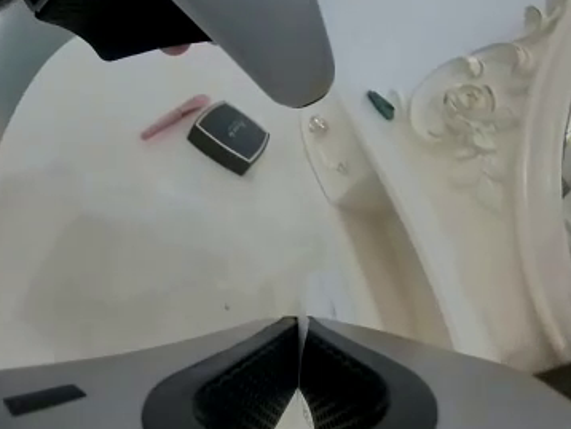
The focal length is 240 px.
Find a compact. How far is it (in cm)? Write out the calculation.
Pixel: (230, 137)
Edges: (198, 114), (257, 158)
Apparent size = sqrt((257 - 198)**2 + (158 - 114)**2) = 74 px
Real size ~ 6.8 cm
Depth = focal length * real size / apparent size = 240 * 6.8 / 74 = 22.1 cm
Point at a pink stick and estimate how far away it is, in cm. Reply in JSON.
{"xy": [177, 117], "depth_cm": 21.0}
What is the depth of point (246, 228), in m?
0.195
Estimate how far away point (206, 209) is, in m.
0.181
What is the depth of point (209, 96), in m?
0.255
